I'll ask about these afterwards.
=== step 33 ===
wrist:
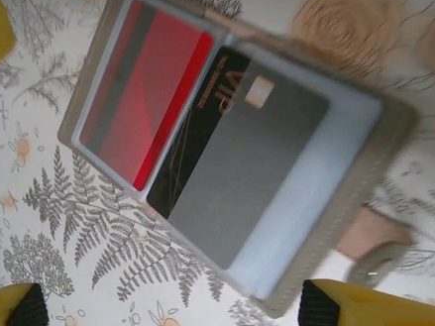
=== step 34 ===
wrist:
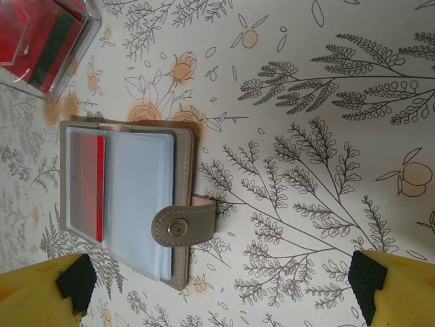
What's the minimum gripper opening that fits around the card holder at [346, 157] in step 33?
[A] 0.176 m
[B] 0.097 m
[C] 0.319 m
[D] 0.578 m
B
